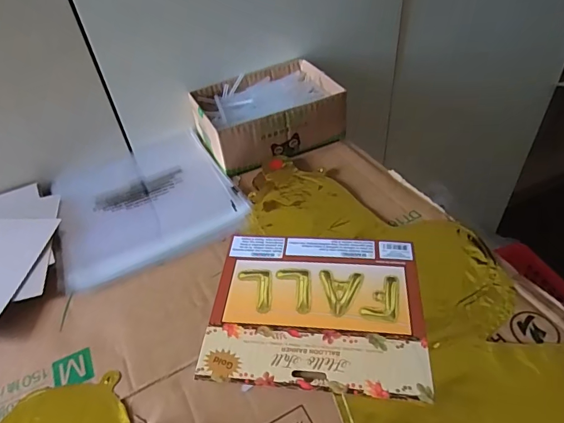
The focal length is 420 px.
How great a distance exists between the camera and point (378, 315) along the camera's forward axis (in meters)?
0.382

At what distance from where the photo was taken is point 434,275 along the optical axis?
1.353ft

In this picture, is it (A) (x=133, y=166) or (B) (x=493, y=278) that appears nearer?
(B) (x=493, y=278)

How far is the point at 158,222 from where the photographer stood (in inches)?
19.74

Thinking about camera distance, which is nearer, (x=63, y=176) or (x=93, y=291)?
(x=93, y=291)

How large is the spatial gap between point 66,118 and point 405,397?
0.513 meters

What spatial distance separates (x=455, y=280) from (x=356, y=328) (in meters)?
0.111

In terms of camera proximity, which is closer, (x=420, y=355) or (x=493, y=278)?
(x=420, y=355)

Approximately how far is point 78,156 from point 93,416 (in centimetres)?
36.0

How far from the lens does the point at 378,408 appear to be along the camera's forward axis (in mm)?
326

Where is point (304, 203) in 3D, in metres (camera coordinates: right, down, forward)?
(0.027, -0.009, 0.500)

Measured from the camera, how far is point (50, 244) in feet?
1.533

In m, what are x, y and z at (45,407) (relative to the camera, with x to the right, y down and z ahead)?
(-0.199, 0.165, 0.346)

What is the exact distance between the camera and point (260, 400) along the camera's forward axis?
0.338 m

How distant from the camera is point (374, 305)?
0.389 meters

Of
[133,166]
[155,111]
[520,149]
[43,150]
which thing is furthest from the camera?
[520,149]

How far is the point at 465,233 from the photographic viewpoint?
0.456 meters

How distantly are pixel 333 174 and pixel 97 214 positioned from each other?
29.9 cm

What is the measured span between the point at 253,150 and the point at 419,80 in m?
0.679

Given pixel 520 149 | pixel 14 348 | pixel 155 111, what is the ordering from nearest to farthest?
pixel 14 348 → pixel 155 111 → pixel 520 149

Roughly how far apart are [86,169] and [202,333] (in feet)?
1.032

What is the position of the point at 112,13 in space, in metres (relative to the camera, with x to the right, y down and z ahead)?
(-0.234, -0.274, 0.572)

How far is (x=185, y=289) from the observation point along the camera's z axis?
426 mm
